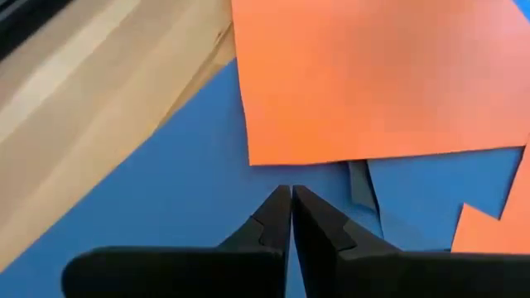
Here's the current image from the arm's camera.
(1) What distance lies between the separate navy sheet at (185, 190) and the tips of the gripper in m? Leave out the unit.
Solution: 0.098
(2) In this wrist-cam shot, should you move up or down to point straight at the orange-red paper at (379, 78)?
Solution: up
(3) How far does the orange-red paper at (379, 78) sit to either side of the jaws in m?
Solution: 0.088 right
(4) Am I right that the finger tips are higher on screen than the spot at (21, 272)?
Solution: yes
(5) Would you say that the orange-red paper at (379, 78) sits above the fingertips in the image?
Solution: yes
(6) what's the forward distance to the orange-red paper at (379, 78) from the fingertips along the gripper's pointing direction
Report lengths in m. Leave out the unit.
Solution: 0.147
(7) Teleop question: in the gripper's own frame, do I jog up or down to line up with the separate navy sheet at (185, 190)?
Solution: down
